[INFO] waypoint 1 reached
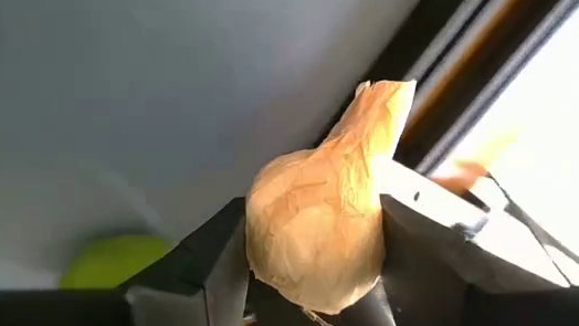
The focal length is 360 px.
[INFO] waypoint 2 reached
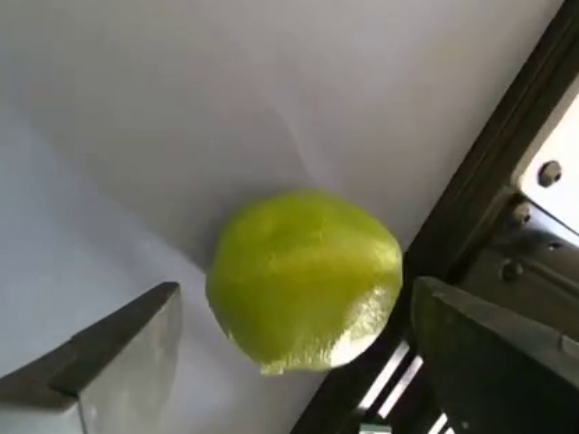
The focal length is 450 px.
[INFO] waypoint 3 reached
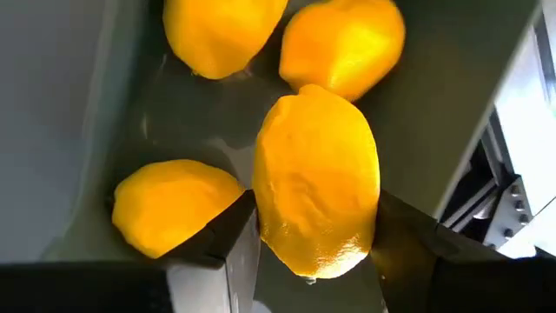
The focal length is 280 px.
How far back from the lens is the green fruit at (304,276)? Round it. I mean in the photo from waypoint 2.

Somewhere near 0.11 m.

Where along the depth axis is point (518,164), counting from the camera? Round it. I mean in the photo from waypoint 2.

It's roughly 0.15 m from the lens.

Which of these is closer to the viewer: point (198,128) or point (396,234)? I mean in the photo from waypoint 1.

Point (396,234) is nearer.

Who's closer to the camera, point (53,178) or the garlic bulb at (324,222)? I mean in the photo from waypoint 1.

I'd say the garlic bulb at (324,222).

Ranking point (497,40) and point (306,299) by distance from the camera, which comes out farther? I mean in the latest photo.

That would be point (306,299).

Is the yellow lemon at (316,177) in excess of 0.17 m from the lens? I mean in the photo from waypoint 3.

No.

